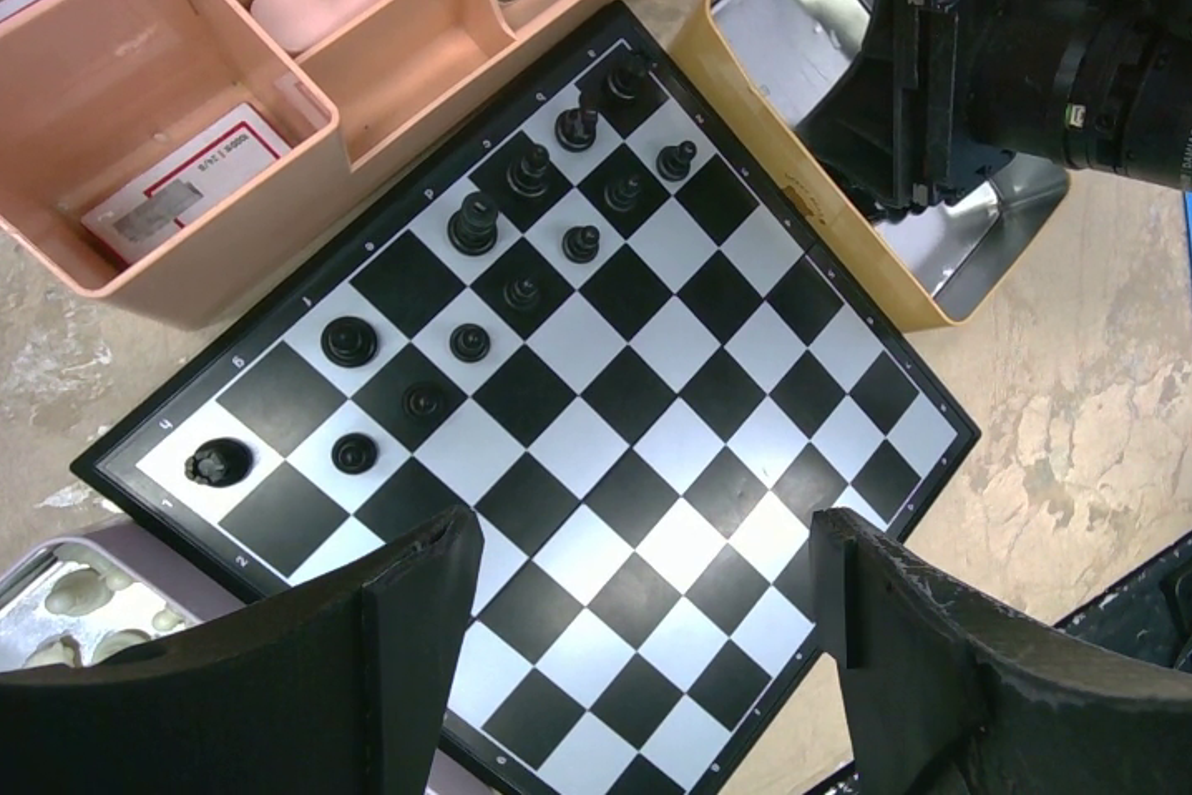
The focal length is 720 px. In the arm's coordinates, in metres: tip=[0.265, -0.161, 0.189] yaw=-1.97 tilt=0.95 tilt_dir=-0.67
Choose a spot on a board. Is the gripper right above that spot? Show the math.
Board: at (703, 400)
Spot straight below the gripper: (534, 487)
Error right in the image ≈ 0.075 m
Error up in the image ≈ 0.038 m
Image right, in the arm's axes = (cos(yaw), sin(yaw)) = (cos(-1.97), sin(-1.97)) = (-0.389, -0.921)
Image up, in the arm's axes = (-sin(yaw), cos(yaw)) = (0.921, -0.389)
Move = error right * image right + error up * image up = 0.075 * (-0.389, -0.921) + 0.038 * (0.921, -0.389) = (0.006, -0.084) m
Target = tip + move = (0.265, -0.161) + (0.006, -0.084) = (0.271, -0.245) m
Length of the move = sqrt(0.006^2 + (-0.084)^2) = 0.084 m
Lined up (within 0.02 m)? 0.084 >= 0.02, so no
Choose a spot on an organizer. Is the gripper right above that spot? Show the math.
Organizer: at (110, 73)
Spot straight below the gripper: (534, 487)
Error right in the image ≈ -0.138 m
Error up in the image ≈ 0.129 m
Image right, in the arm's axes = (cos(yaw), sin(yaw)) = (cos(-1.97), sin(-1.97)) = (-0.389, -0.921)
Image up, in the arm's axes = (-sin(yaw), cos(yaw)) = (0.921, -0.389)
Move = error right * image right + error up * image up = -0.138 * (-0.389, -0.921) + 0.129 * (0.921, -0.389) = (0.172, 0.077) m
Target = tip + move = (0.265, -0.161) + (0.172, 0.077) = (0.437, -0.084) m
Length of the move = sqrt(0.172^2 + 0.077^2) = 0.188 m
Lined up (within 0.02 m)? 0.188 >= 0.02, so no
